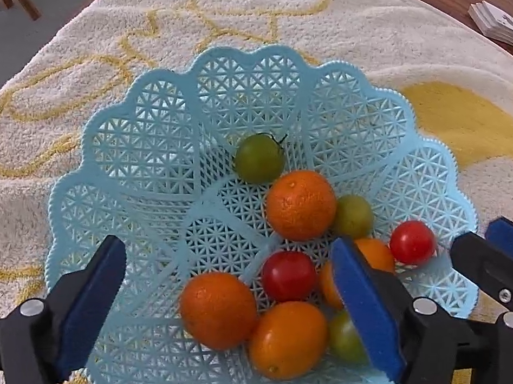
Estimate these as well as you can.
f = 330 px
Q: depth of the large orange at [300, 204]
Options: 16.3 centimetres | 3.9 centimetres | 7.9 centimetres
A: 16.3 centimetres
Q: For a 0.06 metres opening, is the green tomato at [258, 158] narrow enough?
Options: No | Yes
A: Yes
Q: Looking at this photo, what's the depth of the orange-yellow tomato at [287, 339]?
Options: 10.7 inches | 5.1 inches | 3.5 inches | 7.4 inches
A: 5.1 inches
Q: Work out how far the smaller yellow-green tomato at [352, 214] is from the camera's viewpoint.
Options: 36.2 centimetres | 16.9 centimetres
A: 16.9 centimetres
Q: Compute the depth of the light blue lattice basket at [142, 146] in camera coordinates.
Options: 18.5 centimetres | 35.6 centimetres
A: 18.5 centimetres
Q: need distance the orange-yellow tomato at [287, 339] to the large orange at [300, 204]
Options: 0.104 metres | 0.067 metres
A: 0.067 metres
